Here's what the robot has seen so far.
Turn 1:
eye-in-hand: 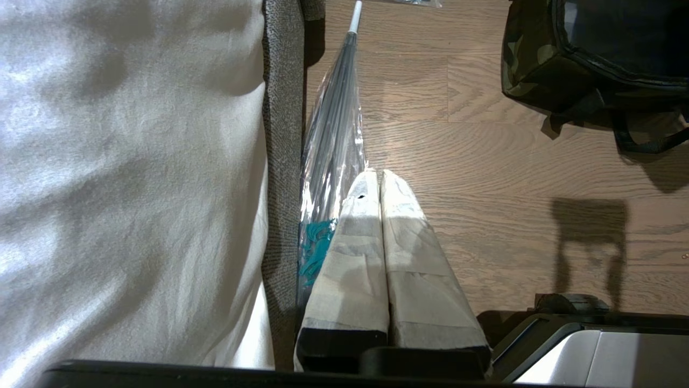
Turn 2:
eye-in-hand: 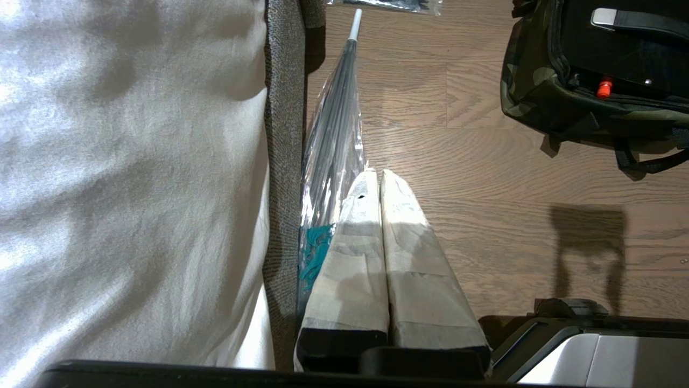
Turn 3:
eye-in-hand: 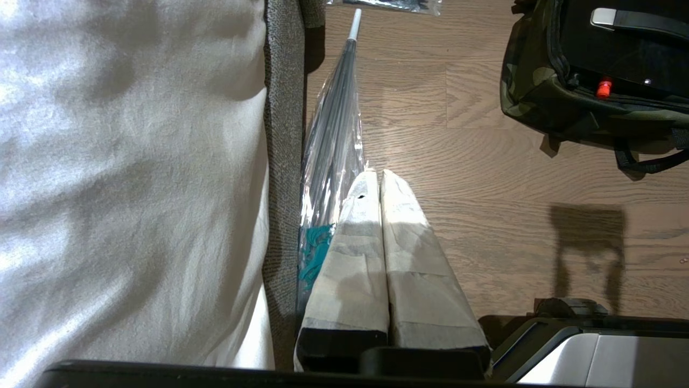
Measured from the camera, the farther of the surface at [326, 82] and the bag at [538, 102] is the surface at [326, 82].
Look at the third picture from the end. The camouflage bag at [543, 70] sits 21.5 inches from the camera.
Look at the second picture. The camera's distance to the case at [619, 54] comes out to 19.7 inches.
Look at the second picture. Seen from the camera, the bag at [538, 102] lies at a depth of 22.5 inches.
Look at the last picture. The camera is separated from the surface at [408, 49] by 26.4 inches.
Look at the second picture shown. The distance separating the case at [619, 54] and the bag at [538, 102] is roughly 4.6 inches.
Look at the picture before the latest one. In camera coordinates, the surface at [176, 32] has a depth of 6.5 inches.
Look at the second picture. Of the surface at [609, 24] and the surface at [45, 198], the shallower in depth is the surface at [45, 198].
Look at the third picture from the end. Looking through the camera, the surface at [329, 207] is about 23.0 inches away.
